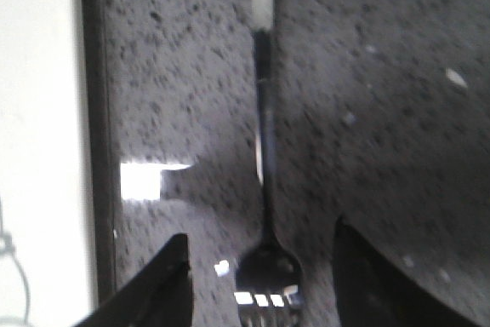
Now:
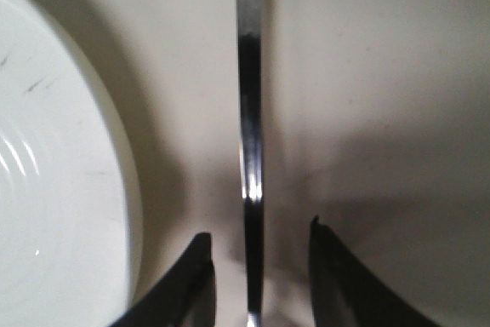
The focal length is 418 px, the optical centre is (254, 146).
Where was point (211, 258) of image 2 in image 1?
on the gripper
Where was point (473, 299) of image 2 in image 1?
out of view
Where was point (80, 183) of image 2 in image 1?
out of view
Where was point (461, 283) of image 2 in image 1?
out of view
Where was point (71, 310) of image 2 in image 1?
out of view
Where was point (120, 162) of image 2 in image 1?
out of view
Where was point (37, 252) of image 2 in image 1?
out of view
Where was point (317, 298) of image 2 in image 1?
on the gripper
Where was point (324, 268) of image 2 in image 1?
on the gripper
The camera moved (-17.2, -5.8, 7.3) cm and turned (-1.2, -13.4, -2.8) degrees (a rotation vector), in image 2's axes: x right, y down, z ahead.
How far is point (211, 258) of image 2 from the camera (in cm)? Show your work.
In image 1: it moves with the camera, so can't triangulate
Depth ~ 9.8 cm
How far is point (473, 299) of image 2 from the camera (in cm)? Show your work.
In image 1: out of view, so can't triangulate
Depth ~ 11.8 cm
